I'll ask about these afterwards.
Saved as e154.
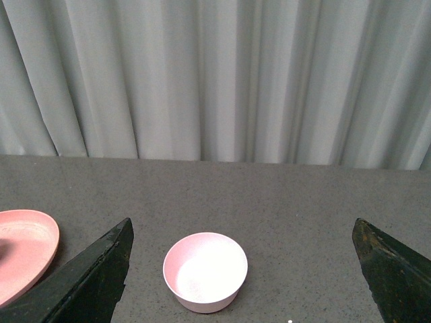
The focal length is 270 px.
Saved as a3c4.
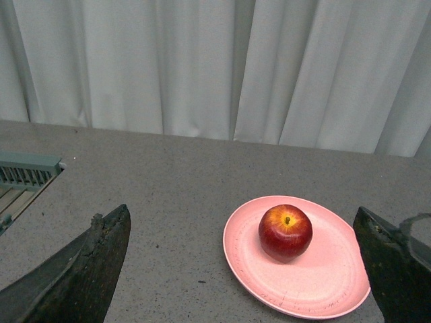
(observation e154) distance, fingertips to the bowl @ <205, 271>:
36 centimetres.
